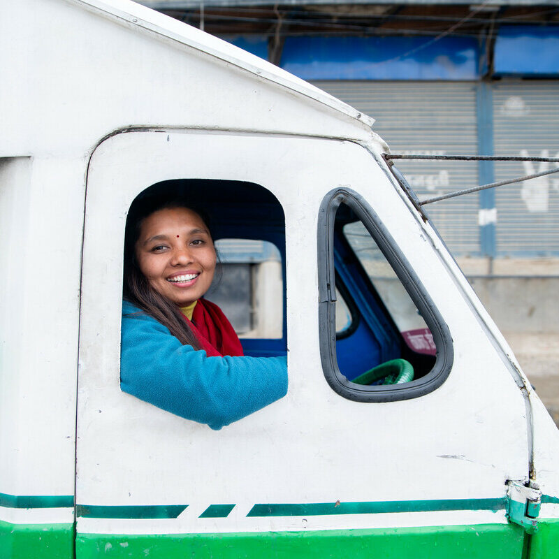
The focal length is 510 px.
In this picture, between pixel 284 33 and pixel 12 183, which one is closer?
pixel 12 183

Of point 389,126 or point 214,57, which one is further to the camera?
point 389,126

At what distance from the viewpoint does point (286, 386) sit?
4.17 ft

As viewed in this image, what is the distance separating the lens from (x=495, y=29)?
7973 mm

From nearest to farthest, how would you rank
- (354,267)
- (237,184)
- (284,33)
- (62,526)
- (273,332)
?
1. (62,526)
2. (237,184)
3. (354,267)
4. (273,332)
5. (284,33)

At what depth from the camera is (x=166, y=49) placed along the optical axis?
1.27 m

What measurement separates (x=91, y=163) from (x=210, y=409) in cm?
67

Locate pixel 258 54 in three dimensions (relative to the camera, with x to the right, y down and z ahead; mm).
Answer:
(-321, -3508, 8000)

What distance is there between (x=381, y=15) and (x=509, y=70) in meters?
2.17

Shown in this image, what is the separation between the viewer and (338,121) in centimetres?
133

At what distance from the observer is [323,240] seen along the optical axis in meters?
1.31

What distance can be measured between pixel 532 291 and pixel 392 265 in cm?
747

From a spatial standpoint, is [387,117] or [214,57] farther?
[387,117]

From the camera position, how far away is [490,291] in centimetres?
796

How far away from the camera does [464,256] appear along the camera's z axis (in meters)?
8.14

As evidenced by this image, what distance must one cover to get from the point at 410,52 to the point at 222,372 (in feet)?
26.6

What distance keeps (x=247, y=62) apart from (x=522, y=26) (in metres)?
8.48

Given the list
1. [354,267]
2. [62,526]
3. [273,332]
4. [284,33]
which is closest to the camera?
[62,526]

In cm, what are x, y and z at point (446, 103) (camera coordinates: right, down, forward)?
(268, -283, 824)

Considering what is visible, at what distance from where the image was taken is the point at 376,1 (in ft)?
24.6

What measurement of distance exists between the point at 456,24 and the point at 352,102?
2.00 metres

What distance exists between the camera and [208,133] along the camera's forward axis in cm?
130

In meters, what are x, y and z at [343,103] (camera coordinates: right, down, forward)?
(0.16, -0.45, 1.31)
